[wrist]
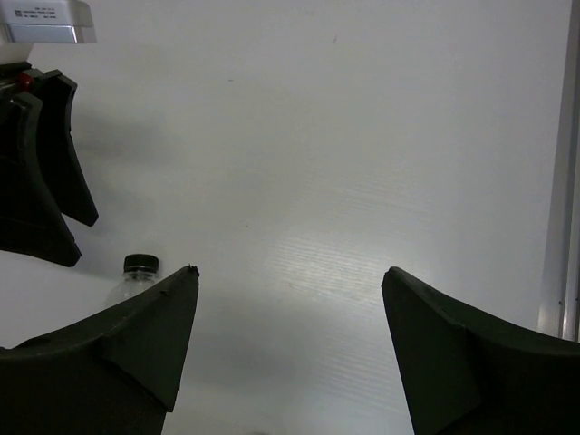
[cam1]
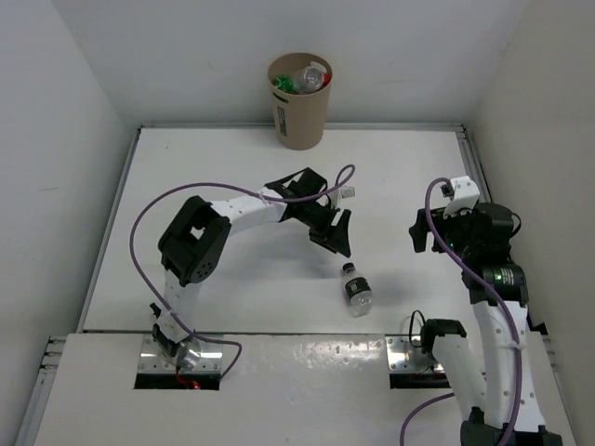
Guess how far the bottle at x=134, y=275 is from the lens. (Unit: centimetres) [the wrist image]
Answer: About 33.5 cm.
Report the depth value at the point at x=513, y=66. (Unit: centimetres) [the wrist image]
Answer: It's roughly 40.5 cm from the lens.
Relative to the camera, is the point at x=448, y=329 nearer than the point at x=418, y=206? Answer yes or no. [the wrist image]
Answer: Yes
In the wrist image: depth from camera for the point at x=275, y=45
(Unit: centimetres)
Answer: Close to 41.2 cm.
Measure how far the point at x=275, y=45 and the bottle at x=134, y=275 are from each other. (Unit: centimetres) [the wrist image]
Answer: roughly 29.6 cm
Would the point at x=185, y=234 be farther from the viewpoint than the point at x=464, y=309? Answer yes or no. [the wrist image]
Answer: Yes
